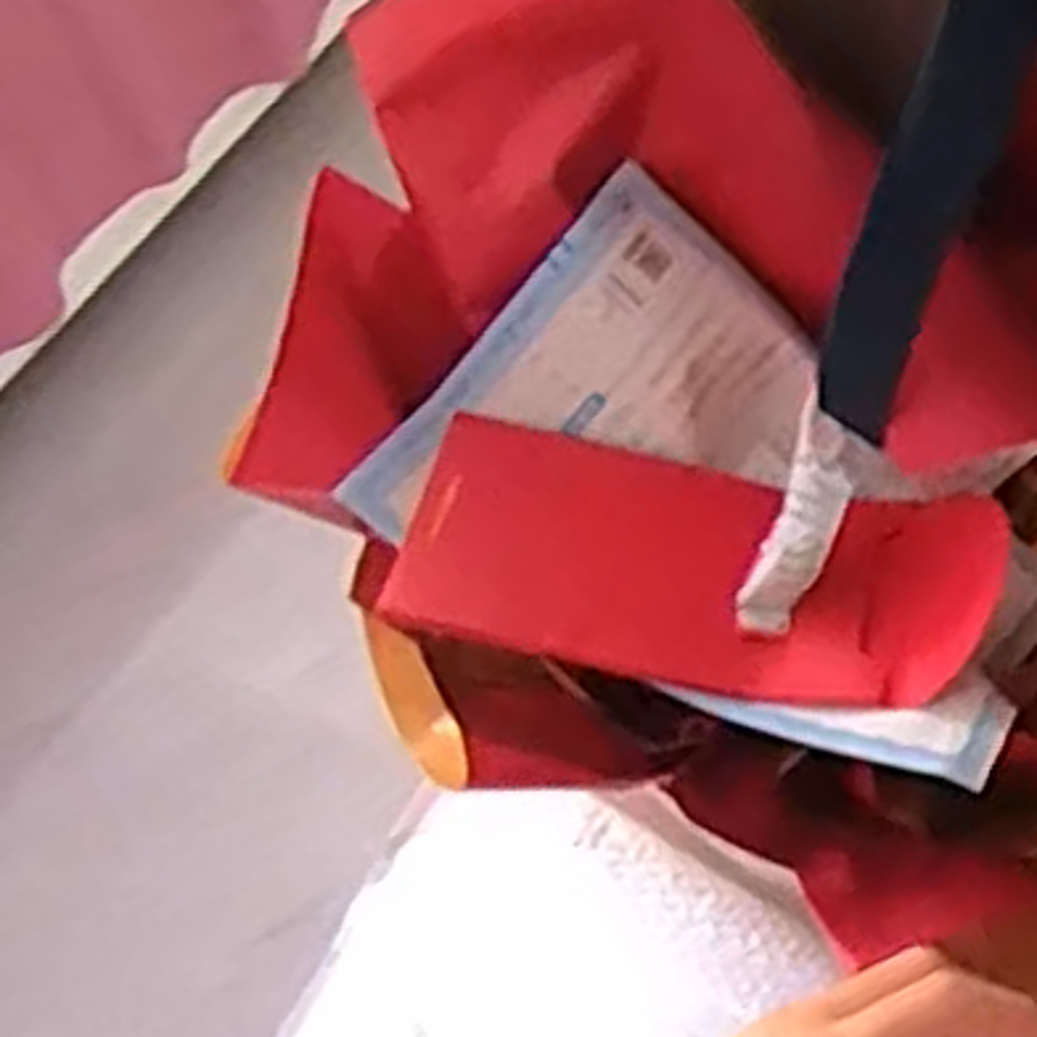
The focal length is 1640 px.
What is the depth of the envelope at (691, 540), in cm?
59.1
